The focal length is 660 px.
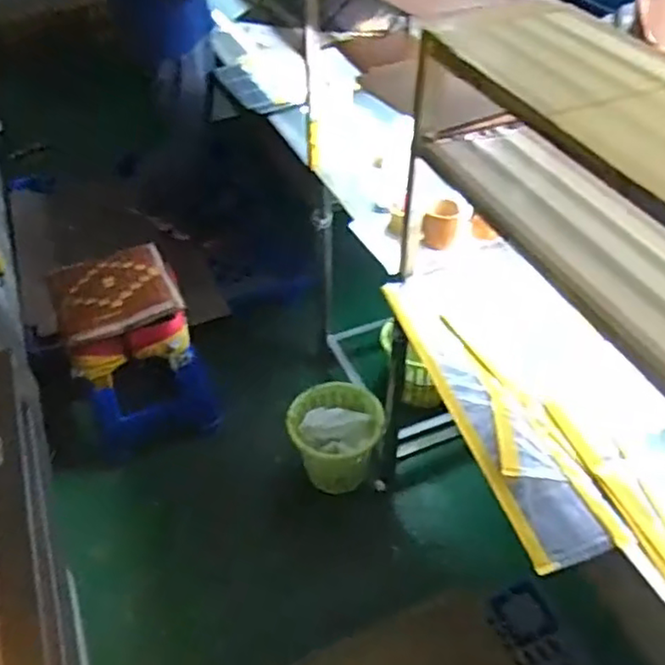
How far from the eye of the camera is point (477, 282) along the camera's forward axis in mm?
1506

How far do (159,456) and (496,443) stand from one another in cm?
125.8

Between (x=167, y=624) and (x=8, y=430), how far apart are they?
1.058 meters

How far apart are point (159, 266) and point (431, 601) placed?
3.748 ft

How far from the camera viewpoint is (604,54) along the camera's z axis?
1.020 meters

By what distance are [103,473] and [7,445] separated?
105.7 centimetres

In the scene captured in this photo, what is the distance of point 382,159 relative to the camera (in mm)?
1794

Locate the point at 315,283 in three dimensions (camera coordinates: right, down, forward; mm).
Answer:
(-67, -189, 2570)

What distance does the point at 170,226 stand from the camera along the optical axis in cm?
267.9

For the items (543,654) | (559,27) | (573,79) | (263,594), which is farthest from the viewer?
(263,594)

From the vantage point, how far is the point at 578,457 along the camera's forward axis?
1.080 metres

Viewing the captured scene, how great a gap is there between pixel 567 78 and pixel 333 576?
1.454 metres

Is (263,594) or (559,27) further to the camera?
(263,594)

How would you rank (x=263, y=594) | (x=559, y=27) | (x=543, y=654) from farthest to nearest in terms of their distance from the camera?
(x=263, y=594)
(x=543, y=654)
(x=559, y=27)

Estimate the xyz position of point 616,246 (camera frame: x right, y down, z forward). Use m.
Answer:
(0.443, -0.134, 1.035)

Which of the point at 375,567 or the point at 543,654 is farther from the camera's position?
the point at 375,567

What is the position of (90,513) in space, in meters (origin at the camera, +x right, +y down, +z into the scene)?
(-0.706, 0.528, 1.932)

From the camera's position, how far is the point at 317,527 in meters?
1.937

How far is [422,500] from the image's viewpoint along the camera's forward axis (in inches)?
77.15

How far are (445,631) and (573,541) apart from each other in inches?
24.62

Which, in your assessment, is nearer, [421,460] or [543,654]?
[543,654]

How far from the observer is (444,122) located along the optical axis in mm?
1178

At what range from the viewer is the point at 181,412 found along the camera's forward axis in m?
2.059
